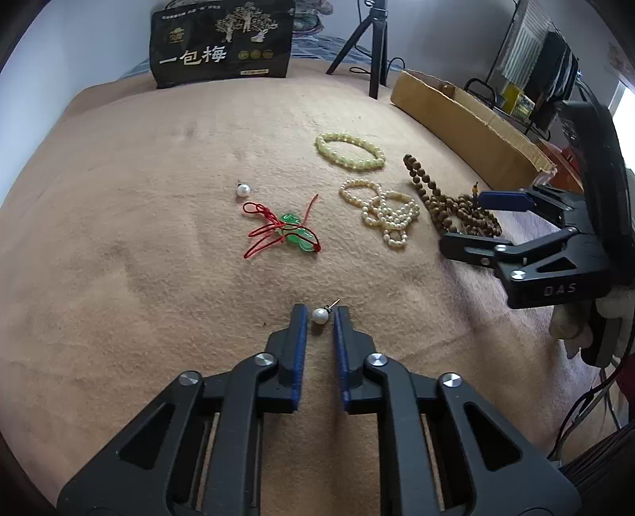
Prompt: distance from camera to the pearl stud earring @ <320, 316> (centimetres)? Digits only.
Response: 11.9

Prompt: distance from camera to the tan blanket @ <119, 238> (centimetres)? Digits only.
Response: 12.2

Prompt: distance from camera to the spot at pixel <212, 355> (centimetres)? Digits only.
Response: 10.2

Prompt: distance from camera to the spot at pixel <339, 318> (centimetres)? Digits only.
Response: 10.7

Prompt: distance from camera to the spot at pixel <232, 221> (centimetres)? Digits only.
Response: 14.6

